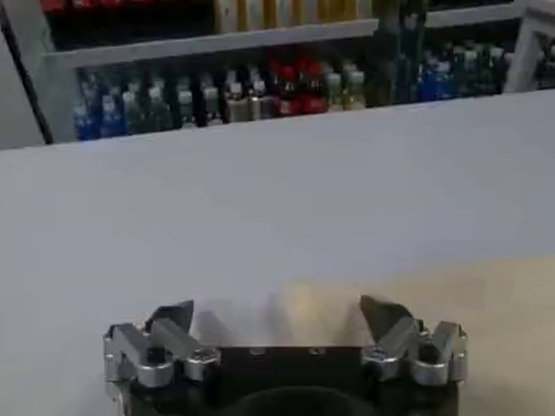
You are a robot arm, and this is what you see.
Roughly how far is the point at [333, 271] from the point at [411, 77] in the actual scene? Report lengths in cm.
102.1 cm

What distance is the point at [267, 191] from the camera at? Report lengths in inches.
13.1 in

